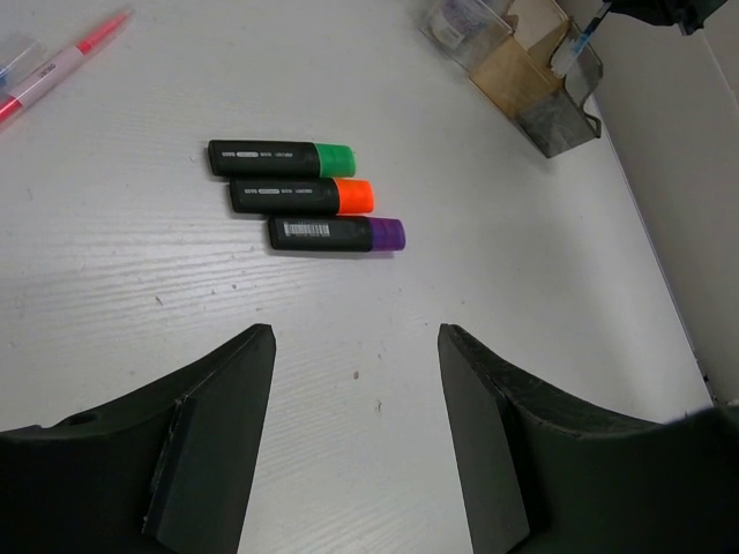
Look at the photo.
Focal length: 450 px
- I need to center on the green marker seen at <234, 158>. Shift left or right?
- Left.
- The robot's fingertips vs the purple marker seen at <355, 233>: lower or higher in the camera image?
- Lower.
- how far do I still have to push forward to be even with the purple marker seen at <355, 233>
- 14.6 cm.
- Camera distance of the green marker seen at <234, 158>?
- 28.3 cm.
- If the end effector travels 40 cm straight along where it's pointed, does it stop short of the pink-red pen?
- No.
